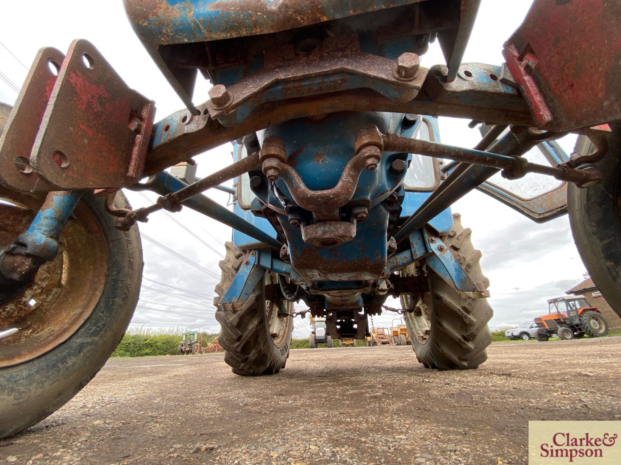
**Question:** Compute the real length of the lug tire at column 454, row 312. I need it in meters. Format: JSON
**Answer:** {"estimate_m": 1.44}

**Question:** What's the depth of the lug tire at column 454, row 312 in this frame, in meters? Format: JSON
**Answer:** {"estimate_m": 3.76}

